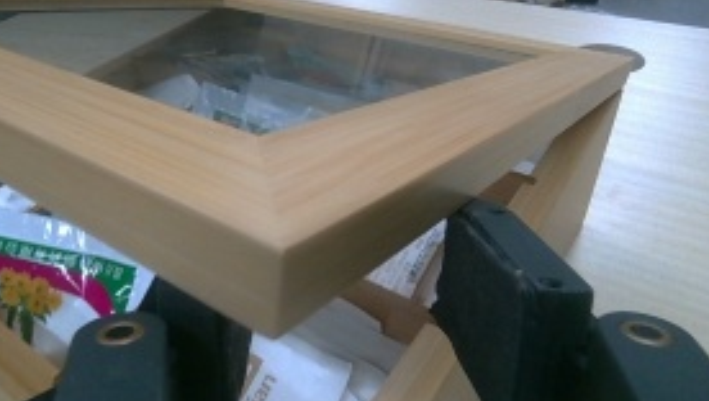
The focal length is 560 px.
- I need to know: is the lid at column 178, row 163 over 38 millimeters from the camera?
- yes
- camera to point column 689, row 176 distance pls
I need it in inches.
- roughly 12.4 inches
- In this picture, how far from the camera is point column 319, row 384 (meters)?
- roughly 0.176 meters
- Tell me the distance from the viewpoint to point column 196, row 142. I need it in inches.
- roughly 3.1 inches
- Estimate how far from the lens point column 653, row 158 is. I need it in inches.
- roughly 12.9 inches
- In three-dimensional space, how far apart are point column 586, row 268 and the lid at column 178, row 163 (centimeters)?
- roughly 23.4 centimeters
